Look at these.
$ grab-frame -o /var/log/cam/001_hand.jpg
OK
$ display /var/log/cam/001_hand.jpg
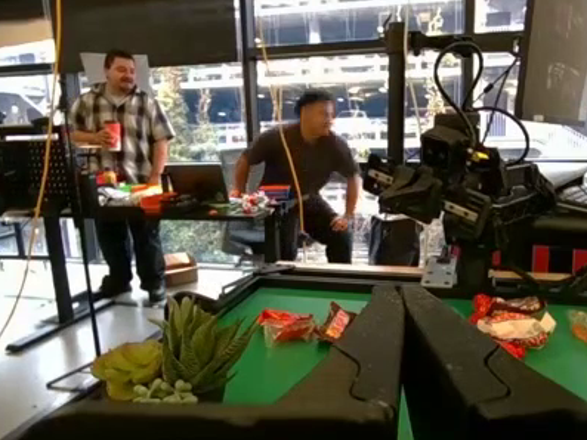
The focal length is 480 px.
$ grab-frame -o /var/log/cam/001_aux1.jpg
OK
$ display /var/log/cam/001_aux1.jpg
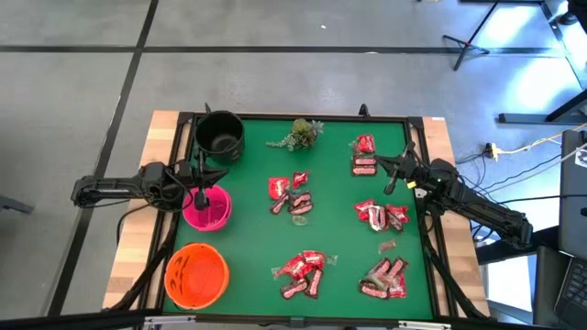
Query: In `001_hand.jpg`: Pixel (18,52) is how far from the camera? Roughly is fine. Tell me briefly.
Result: Somewhere near 3.8 m.
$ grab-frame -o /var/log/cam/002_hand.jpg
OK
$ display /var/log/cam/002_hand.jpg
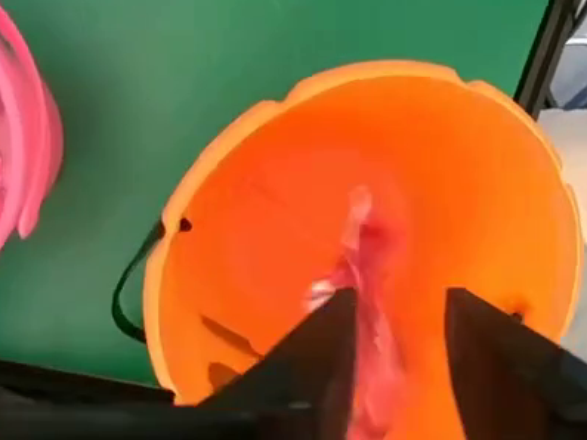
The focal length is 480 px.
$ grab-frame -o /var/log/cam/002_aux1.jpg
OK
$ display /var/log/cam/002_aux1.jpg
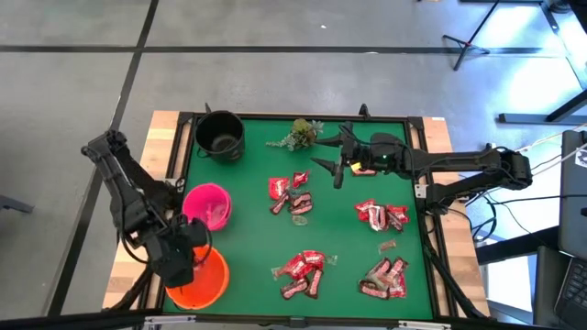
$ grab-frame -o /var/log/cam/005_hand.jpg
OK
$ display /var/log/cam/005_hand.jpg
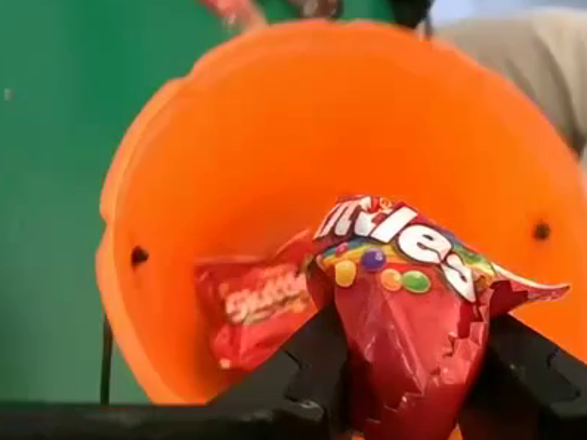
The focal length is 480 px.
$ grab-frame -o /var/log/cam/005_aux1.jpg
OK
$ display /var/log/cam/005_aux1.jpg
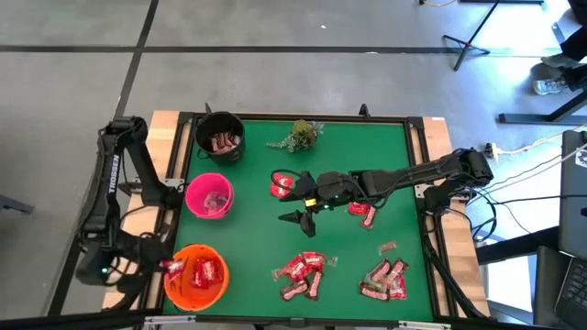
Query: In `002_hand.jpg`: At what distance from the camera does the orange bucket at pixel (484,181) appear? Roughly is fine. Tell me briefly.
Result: Looks like 0.2 m.
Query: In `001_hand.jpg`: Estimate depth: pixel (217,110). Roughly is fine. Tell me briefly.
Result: 3.6 m.
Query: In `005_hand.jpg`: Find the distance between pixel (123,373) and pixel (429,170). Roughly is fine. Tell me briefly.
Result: Best guess: 0.2 m.
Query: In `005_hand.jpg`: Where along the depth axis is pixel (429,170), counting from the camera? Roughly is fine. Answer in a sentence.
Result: It's 0.2 m away.
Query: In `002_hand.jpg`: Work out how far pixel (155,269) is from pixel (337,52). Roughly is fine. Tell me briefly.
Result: Somewhere around 0.2 m.
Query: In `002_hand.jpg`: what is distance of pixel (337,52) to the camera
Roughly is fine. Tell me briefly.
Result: Roughly 0.3 m from the viewpoint.
